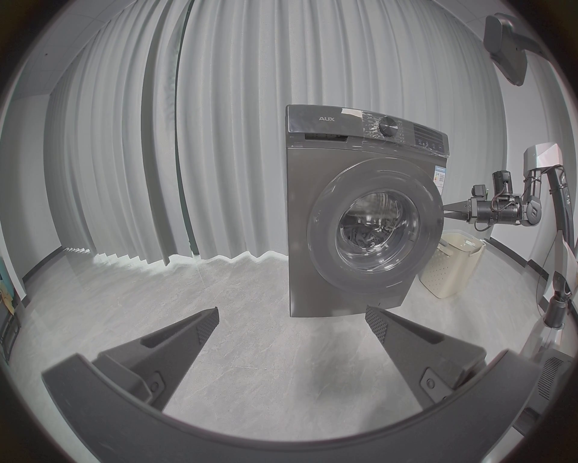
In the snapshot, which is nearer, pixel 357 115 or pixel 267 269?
pixel 357 115

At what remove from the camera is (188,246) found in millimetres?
1079

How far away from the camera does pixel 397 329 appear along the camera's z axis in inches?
2.43

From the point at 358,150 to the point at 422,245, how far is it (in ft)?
1.57

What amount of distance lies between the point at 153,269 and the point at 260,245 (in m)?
0.93

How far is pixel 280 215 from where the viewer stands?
103.4cm

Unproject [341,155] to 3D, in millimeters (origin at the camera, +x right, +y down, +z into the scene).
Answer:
(150, -215, 400)

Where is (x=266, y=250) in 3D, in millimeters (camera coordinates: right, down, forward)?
(-168, 148, 1193)

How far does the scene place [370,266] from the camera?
56.4 centimetres

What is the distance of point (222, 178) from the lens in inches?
36.70

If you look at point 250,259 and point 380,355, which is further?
point 250,259

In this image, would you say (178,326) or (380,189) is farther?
(380,189)

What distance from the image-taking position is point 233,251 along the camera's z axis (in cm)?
114.4

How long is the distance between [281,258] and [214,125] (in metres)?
1.02

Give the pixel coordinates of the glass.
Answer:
[362, 236]

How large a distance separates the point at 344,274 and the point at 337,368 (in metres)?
0.37

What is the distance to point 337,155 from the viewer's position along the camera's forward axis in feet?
1.31

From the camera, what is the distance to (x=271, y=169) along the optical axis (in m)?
0.92
